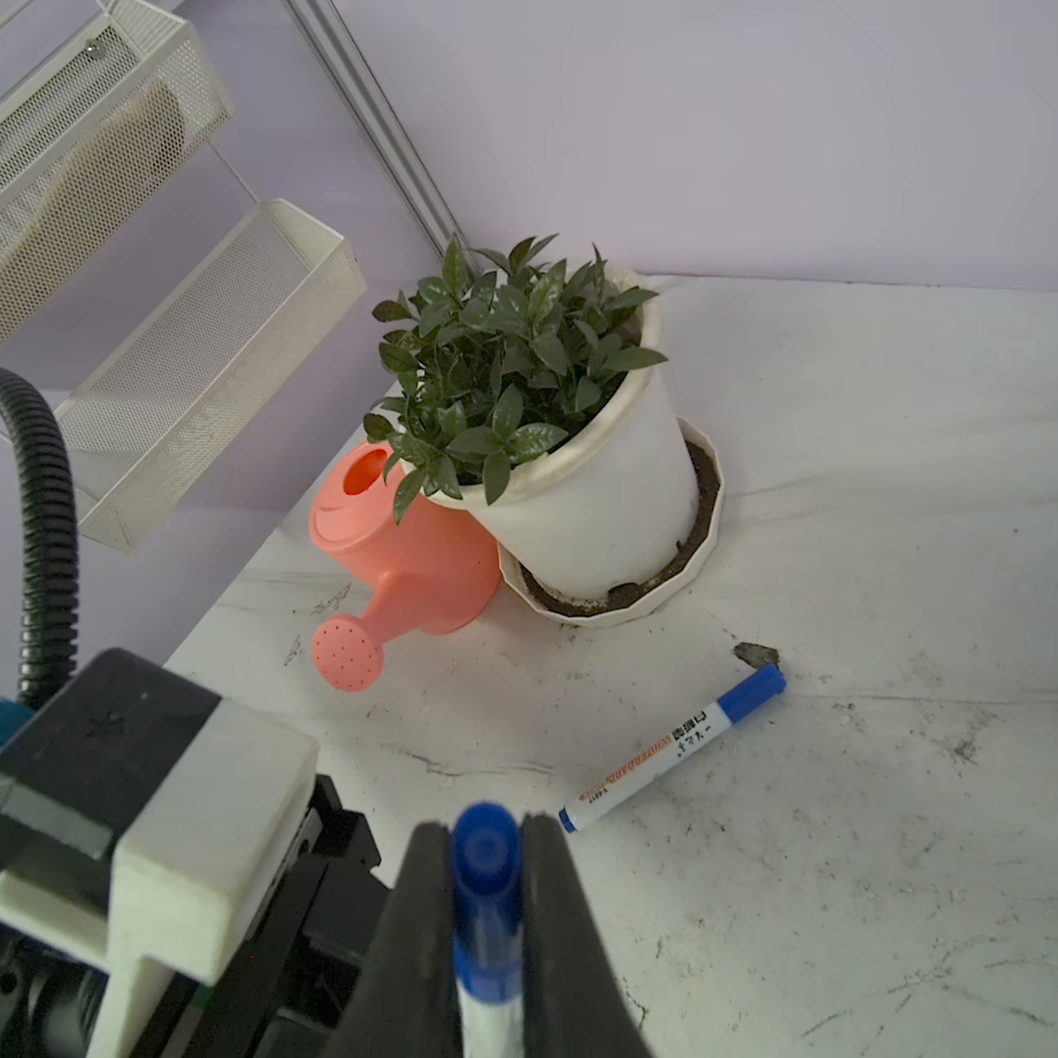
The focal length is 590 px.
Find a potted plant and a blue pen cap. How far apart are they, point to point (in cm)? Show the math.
Potted plant: at (533, 435), depth ≈ 25.8 cm
Blue pen cap: at (487, 831), depth ≈ 8.9 cm
Gap in the image plane ≈ 8.1 cm
Depth gap = 25.8 - 8.9 = 16.9 cm
Distance = √(gap in the image plane² + depth gap²) = √(8.1² + 16.9²) = 18.7 cm
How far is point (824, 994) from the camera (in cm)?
24.1
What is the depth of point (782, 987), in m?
0.249
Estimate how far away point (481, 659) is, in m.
0.426
